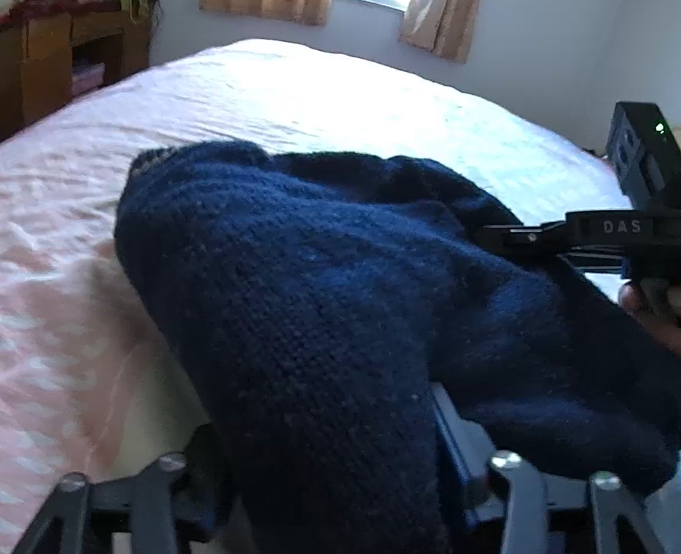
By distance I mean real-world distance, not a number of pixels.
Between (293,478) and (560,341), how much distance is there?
115 millimetres

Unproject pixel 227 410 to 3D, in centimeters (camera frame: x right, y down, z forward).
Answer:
(-2.7, 3.1, 7.8)

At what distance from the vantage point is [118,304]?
13.8 cm

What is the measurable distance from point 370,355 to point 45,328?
141 mm

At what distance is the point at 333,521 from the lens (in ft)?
0.214

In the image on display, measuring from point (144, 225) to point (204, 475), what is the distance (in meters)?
0.085

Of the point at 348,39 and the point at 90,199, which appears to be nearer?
the point at 90,199

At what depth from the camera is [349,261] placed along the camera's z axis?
10.4cm

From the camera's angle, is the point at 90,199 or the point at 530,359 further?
the point at 90,199

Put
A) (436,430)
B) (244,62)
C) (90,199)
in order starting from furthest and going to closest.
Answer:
(244,62) > (90,199) > (436,430)

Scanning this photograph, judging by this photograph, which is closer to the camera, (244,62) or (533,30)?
(244,62)

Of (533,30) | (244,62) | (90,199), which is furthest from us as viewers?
(533,30)

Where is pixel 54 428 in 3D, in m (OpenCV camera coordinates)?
(-0.104, 0.053, 0.091)

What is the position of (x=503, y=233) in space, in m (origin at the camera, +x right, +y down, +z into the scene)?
(0.077, -0.021, 0.158)

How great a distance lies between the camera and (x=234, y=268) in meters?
0.092

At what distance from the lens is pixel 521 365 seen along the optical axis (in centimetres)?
11.9

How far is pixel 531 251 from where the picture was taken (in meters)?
0.153

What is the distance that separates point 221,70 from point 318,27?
143.2 cm

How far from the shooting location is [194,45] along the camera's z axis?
1721 millimetres

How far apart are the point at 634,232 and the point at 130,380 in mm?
225

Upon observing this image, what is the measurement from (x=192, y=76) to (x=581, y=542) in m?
0.766

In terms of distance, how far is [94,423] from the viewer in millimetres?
99

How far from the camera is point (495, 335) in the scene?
12.4 cm
